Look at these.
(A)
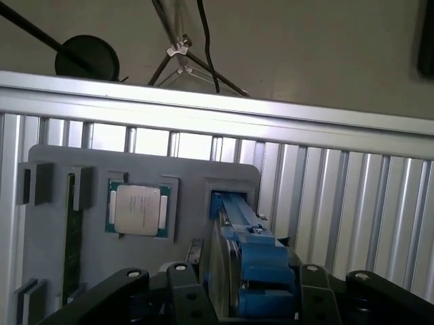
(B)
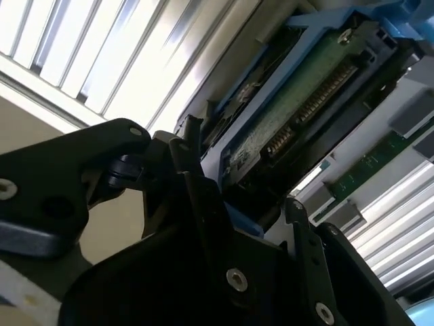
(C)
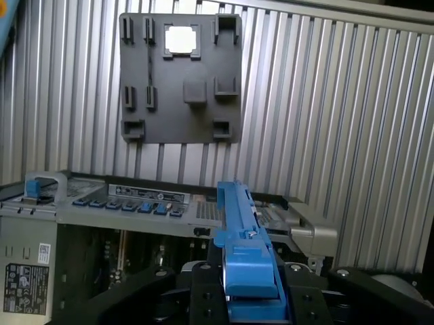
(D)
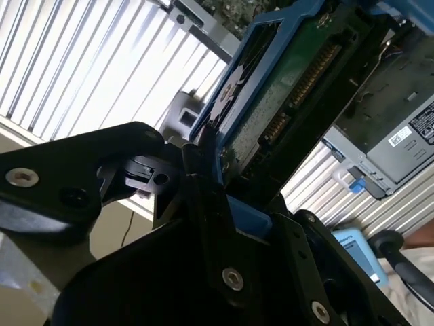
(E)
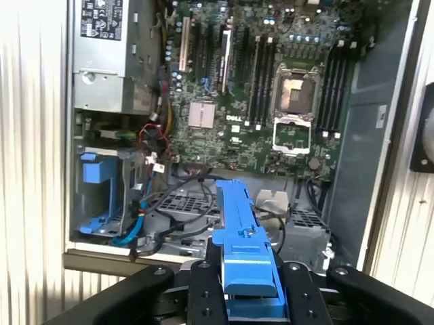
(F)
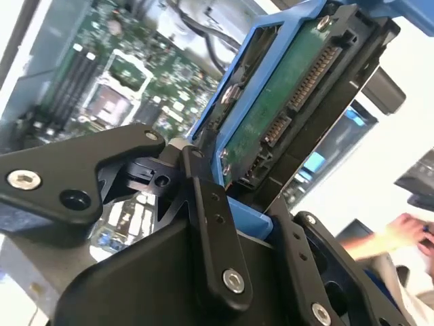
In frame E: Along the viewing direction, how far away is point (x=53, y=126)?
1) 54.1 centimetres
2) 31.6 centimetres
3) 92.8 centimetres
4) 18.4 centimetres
1)
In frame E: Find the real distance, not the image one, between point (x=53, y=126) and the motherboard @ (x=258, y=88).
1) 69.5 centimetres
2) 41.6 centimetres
2)
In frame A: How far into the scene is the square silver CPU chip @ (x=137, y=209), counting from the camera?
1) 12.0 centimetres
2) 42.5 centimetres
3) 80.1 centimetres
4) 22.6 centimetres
4)
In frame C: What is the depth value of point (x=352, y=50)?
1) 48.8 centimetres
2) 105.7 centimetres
1)
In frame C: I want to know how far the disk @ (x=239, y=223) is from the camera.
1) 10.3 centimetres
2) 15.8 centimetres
2)
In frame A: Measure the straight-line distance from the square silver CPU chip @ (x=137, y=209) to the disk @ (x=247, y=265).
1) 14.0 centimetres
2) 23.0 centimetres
1)
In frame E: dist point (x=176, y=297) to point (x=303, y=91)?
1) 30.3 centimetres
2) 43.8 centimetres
2)
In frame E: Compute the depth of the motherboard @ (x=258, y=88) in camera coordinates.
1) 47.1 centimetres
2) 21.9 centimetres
1)
